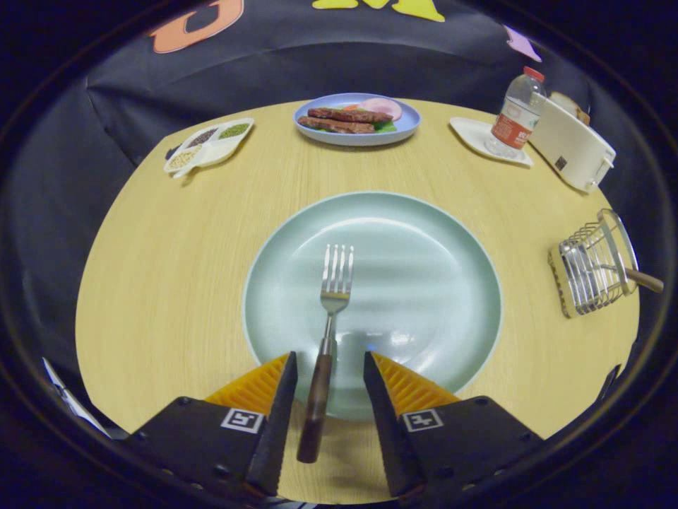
How far is the white saucer at (x=474, y=133) away from point (x=487, y=118)?
Somewhere around 17.5 cm.
Which is the closer of the two, point (x=344, y=230) or the white saucer at (x=474, y=133)?
Looks like point (x=344, y=230).
For this image, determine the depth of point (x=473, y=396).
13.7 cm or so.
